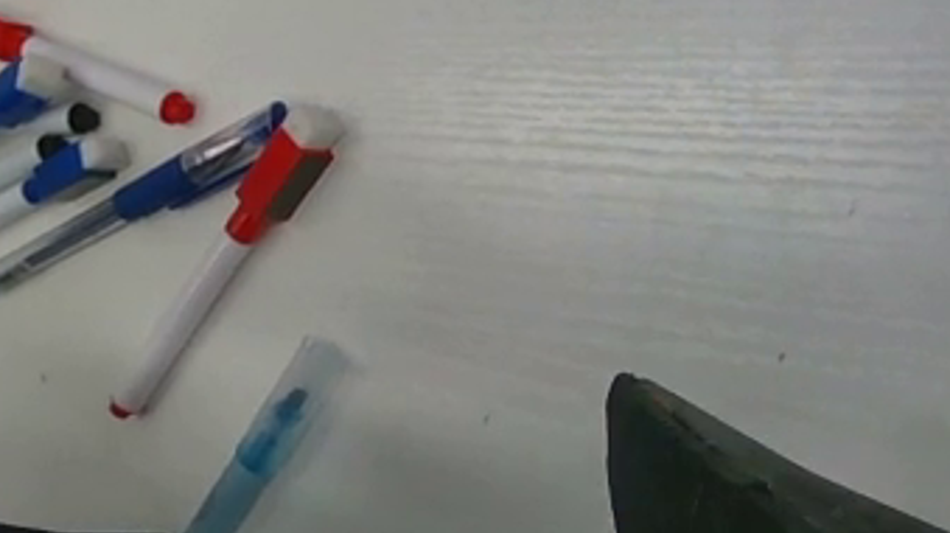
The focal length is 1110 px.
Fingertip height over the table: 0.109m
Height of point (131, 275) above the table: 0.000m
